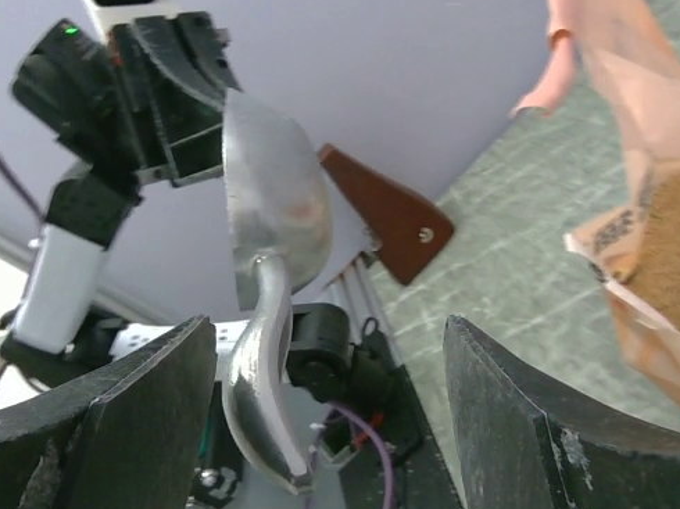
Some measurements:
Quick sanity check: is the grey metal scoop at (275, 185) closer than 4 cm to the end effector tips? No.
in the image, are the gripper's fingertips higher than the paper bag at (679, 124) No.
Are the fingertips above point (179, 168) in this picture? No.
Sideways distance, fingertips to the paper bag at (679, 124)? 14.4 cm right.
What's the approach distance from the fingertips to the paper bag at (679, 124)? 10.9 cm.
